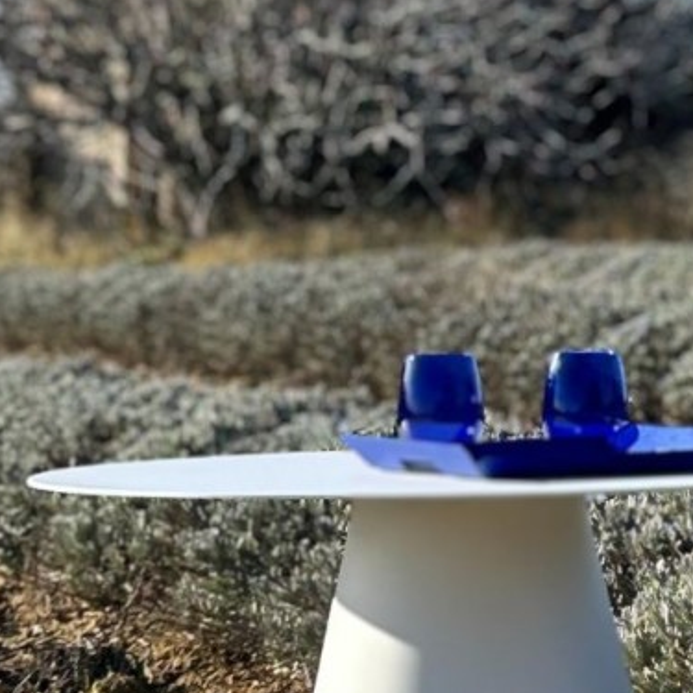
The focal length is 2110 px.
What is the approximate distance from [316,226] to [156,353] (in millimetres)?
5462

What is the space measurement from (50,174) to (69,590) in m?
12.0

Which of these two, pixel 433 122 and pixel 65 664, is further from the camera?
pixel 433 122

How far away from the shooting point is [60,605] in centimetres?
553

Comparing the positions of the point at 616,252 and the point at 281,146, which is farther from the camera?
the point at 281,146

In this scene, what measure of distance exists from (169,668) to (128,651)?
15cm

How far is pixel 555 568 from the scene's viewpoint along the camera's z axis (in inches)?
115

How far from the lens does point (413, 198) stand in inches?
647

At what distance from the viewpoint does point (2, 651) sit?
5.08 metres

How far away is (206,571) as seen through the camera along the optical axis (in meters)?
4.95

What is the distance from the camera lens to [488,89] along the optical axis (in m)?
15.5

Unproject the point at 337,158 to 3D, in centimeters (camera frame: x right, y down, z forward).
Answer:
(-7, -138, 1543)

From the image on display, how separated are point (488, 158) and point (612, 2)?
2.47 metres

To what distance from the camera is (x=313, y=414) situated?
20.6 feet

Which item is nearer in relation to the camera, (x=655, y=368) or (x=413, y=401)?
(x=413, y=401)

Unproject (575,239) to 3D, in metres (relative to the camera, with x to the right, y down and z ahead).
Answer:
(1.71, -0.80, 15.69)

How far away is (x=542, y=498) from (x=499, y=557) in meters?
0.14

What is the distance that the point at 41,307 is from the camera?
420 inches

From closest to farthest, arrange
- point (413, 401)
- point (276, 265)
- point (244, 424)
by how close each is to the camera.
1. point (413, 401)
2. point (244, 424)
3. point (276, 265)

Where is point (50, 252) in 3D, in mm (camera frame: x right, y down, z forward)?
(-2100, -675, 15250)

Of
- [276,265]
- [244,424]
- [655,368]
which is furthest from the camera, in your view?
[276,265]

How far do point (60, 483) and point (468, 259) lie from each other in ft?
26.6

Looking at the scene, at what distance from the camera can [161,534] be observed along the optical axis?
5156 mm
